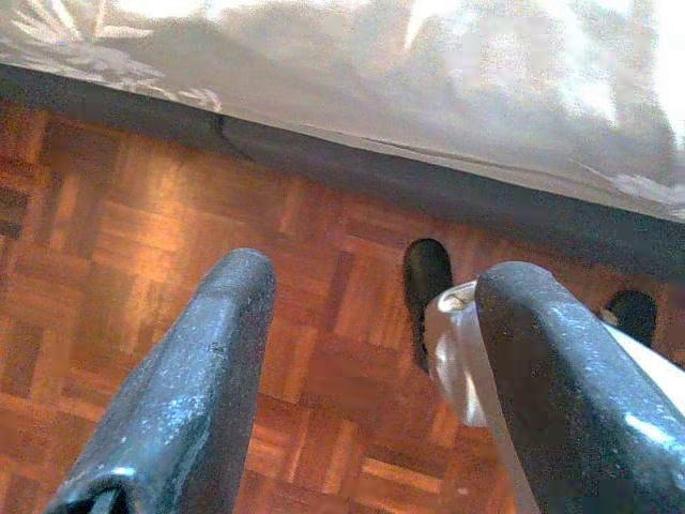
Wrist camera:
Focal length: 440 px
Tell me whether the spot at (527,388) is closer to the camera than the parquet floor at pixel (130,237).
Yes
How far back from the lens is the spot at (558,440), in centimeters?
6.7
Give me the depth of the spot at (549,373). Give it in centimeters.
6.9
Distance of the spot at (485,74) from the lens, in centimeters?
24.1
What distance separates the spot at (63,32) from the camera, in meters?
0.289
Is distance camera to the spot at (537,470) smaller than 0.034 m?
No
